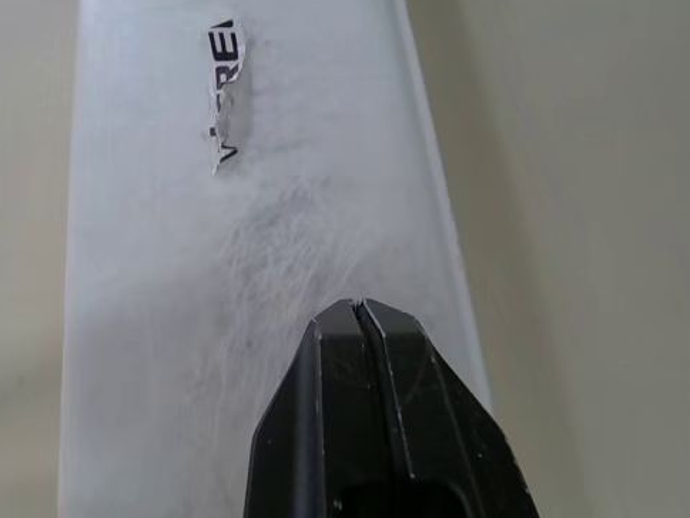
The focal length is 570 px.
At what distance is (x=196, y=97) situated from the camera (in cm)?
12.7

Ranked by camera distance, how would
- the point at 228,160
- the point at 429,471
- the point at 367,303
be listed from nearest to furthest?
the point at 429,471
the point at 367,303
the point at 228,160

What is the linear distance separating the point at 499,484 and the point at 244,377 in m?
0.054

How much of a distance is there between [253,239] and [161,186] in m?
0.025

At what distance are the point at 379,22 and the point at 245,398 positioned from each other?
0.295ft

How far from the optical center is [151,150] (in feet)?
0.405

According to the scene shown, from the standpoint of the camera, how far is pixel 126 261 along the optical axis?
0.376ft

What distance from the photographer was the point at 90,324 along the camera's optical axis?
0.111 m

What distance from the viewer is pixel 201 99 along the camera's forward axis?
12.7 cm

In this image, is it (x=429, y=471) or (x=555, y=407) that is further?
(x=555, y=407)

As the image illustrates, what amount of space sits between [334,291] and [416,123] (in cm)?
4.2

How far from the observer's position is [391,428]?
0.064 metres

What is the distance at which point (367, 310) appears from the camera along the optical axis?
0.095m

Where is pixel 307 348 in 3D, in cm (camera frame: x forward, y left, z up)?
(8.6, 0.6, -1.4)

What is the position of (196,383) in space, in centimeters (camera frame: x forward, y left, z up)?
(10.3, 2.8, -2.3)

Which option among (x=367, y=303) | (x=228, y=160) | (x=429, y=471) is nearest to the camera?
(x=429, y=471)

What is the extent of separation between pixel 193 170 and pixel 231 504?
0.068 m

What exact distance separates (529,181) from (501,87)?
2.8cm

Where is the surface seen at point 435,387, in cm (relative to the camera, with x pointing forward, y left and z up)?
(7.0, -1.1, -1.6)

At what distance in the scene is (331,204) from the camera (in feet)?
0.373

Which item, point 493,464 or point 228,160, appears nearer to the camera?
point 493,464

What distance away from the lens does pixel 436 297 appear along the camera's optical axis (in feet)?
0.351

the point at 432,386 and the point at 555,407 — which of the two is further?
the point at 555,407
